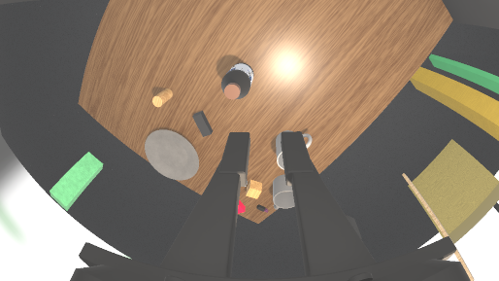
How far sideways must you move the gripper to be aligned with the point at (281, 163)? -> 3.9 centimetres right
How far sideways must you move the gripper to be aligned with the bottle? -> 5.4 centimetres left
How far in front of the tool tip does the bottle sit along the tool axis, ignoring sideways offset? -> 29.7 centimetres
